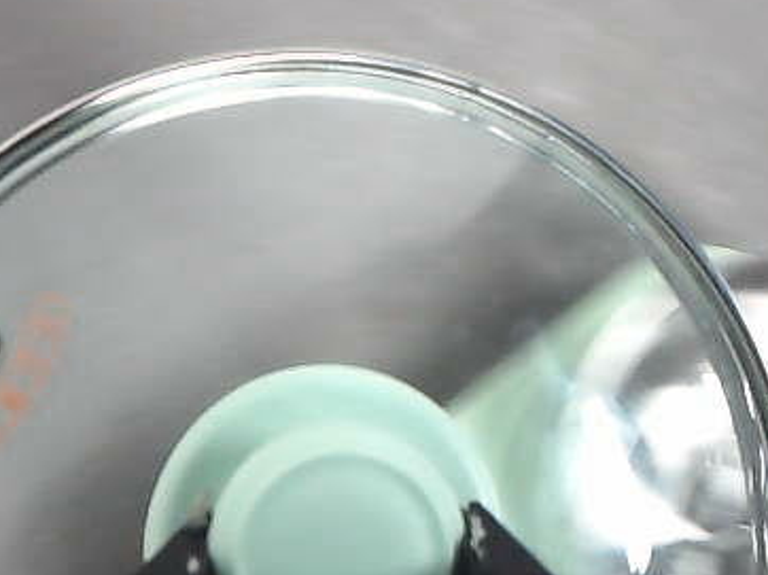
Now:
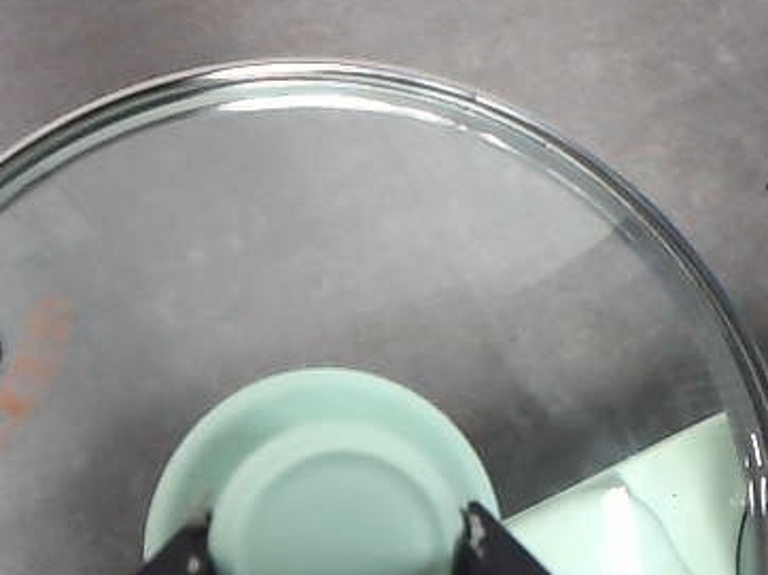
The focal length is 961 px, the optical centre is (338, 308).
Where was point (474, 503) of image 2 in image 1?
on the gripper
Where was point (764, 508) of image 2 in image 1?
moved
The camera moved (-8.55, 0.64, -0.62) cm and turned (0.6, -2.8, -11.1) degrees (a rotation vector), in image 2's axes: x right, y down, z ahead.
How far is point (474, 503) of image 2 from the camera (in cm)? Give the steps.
Match in image 1: it moves with the camera, so can't triangulate
Estimated depth ≈ 11.8 cm
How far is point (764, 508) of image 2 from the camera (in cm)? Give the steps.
Match in image 1: it moved, so can't triangulate
Estimated depth ≈ 15.5 cm
